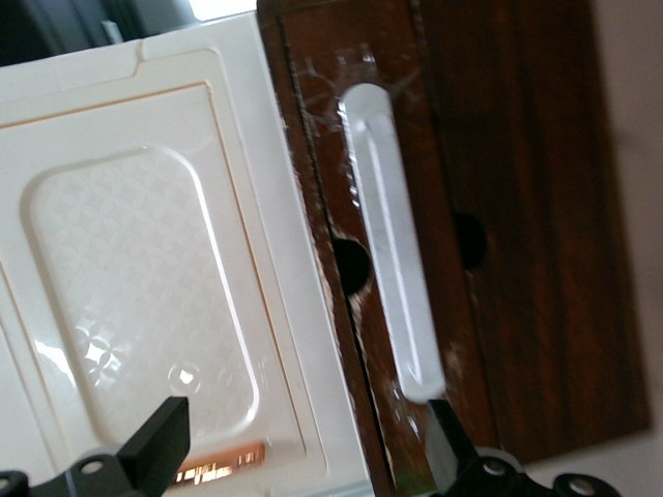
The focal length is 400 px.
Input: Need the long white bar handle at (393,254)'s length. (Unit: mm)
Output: 212
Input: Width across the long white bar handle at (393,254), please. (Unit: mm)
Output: 30
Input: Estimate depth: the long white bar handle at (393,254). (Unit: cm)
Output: 24.7
